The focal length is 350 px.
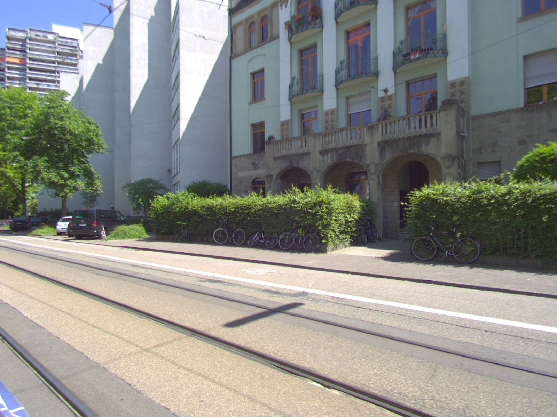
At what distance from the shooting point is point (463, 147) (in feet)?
47.6

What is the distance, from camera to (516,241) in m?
9.06

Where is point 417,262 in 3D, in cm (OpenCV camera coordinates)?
(384, 145, 979)

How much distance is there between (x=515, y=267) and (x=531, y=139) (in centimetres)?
757

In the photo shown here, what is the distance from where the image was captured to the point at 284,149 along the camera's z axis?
741 inches

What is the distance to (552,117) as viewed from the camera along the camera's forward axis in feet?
43.4

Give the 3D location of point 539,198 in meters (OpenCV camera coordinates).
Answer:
(6.24, -0.22, 8.59)

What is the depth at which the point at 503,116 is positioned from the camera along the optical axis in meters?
14.2

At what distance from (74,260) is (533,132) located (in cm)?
1717

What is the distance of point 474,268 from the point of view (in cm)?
868

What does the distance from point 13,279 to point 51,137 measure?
25.5 m

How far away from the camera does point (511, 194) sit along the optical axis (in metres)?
8.95

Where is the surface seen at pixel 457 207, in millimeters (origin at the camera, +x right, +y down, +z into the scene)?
(4919, -21, 9770)

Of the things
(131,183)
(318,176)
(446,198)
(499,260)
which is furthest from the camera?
(131,183)

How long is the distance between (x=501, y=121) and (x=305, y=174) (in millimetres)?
9440

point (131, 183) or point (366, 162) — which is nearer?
point (366, 162)

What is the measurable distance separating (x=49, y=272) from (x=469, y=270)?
10.4 meters

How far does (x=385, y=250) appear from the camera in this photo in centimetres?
1222

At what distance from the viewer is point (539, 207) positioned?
8.64 m

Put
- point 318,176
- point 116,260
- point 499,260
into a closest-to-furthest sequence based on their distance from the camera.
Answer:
point 499,260 < point 116,260 < point 318,176

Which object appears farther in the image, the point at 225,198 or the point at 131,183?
the point at 131,183

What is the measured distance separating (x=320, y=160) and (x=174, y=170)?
19207 millimetres
